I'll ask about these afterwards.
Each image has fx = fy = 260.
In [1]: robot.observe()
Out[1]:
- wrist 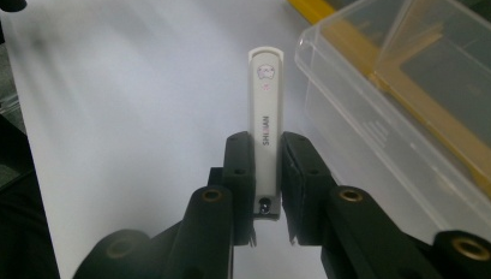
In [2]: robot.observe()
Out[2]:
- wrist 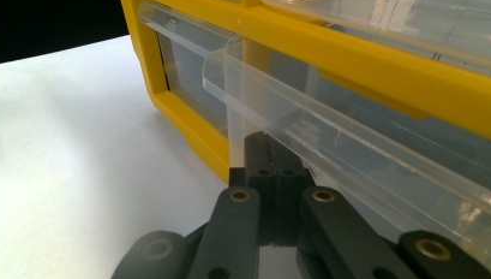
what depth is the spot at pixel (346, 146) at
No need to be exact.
I'd estimate 7 centimeters.

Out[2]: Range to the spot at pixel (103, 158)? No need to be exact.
Roughly 21 centimeters from the viewpoint.

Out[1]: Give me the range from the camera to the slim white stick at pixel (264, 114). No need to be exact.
Approximately 9 centimeters.

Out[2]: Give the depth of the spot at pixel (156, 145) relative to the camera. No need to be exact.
22 centimeters or so.

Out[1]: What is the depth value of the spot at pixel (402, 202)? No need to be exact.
I'd say 15 centimeters.

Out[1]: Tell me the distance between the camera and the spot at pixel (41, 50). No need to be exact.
I'd estimate 28 centimeters.

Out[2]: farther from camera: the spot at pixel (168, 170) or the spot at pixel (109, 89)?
The spot at pixel (109, 89), it's more distant.

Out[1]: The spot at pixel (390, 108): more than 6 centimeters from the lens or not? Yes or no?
yes

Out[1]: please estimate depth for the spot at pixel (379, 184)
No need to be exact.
I'd estimate 17 centimeters.

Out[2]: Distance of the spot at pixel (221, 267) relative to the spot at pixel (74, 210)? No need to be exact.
Roughly 17 centimeters.

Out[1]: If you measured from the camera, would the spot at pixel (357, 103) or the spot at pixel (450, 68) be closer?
The spot at pixel (357, 103) is closer to the camera.

